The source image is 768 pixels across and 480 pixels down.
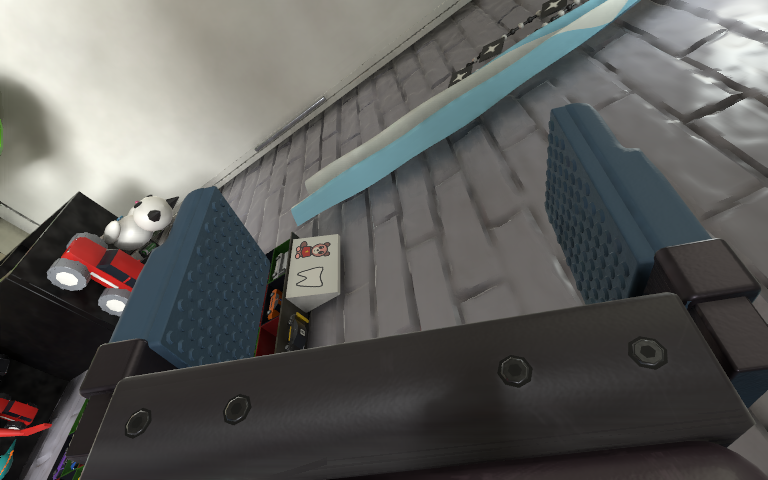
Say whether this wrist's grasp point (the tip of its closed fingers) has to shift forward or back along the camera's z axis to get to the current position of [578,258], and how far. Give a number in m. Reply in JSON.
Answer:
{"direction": "back", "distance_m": 0.020}

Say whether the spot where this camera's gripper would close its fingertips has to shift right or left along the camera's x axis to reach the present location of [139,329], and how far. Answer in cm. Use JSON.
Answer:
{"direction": "left", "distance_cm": 5.4}

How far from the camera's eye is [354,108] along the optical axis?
123.3 centimetres

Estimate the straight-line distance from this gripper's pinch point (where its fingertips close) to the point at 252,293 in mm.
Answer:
52

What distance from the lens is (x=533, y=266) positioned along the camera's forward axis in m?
0.524

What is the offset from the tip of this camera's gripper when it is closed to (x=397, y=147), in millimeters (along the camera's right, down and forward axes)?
(24, -158, 654)

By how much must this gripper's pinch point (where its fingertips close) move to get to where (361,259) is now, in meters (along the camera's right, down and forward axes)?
(-0.041, 0.048, 0.624)

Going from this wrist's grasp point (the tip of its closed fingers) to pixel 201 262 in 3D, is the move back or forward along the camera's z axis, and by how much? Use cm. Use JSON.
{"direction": "back", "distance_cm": 2.1}

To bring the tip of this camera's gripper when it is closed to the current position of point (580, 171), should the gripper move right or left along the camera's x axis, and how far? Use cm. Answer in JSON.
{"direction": "right", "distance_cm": 4.3}

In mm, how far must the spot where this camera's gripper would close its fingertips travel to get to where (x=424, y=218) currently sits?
585

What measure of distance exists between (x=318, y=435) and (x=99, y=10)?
144.1cm

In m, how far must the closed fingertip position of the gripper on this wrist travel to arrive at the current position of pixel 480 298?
0.439

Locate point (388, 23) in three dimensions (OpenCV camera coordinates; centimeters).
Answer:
(1.3, -61.2, 119.4)

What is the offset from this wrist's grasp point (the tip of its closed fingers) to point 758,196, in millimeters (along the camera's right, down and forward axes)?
(368, -30, 286)

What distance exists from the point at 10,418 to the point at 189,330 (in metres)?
1.309

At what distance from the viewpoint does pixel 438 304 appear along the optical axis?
22.75 inches

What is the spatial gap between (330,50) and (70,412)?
120.3cm

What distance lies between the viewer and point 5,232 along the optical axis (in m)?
1.494

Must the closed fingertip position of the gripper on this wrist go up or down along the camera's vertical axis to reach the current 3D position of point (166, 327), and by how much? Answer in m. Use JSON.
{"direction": "down", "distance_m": 0.032}

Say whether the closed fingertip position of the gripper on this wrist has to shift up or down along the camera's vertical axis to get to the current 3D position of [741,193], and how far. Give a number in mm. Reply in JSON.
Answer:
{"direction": "up", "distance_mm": 34}
